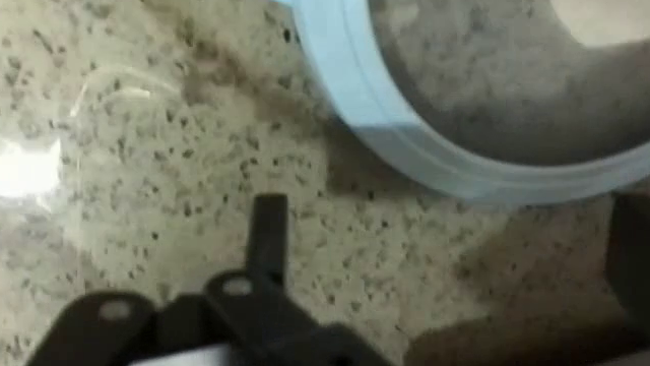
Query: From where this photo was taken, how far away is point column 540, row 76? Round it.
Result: That's 25 cm.
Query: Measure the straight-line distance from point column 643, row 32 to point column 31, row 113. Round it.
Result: Roughly 19 cm in a straight line.
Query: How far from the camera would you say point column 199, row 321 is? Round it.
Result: Roughly 12 cm.
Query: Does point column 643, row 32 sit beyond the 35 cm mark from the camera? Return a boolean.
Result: False
